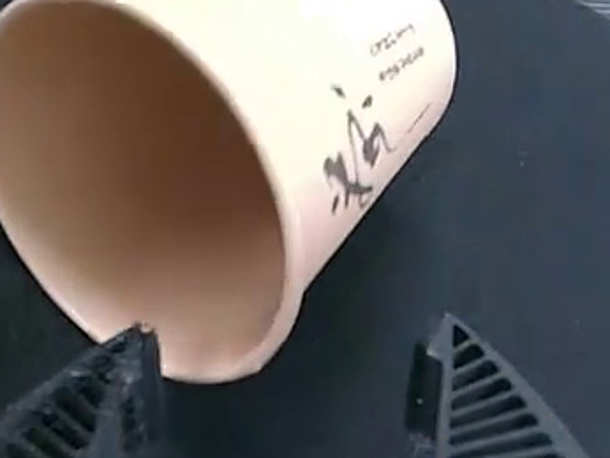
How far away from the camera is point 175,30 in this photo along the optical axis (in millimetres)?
116

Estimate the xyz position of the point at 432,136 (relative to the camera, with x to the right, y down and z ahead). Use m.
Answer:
(0.037, -0.027, 0.240)

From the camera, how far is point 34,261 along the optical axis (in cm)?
16.4

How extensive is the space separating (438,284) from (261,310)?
2.86 inches

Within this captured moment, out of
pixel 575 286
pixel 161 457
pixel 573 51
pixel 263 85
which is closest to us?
pixel 263 85

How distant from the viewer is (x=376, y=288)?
8.15 inches

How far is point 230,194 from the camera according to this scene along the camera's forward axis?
19.2cm

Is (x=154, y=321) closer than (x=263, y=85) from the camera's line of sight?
No

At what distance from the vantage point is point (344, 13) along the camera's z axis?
0.494 feet

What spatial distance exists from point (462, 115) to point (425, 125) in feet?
0.249

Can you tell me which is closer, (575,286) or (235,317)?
(235,317)

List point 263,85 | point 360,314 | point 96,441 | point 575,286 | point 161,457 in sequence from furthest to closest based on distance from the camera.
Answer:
point 575,286 → point 360,314 → point 161,457 → point 263,85 → point 96,441

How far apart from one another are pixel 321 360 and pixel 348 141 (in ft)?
0.228

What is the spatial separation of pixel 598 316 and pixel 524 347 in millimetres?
32

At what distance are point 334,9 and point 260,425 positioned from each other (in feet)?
0.292

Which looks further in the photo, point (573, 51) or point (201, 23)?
point (573, 51)

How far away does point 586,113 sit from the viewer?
0.909 ft

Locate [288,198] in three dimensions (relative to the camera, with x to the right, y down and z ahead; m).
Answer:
(-0.003, -0.005, 0.122)

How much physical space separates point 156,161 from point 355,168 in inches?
2.42

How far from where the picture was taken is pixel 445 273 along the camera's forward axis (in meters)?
0.220

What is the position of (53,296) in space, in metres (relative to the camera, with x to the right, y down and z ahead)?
(-0.053, 0.014, 0.164)

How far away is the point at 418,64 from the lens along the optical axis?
0.545 feet

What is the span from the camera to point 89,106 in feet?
0.548
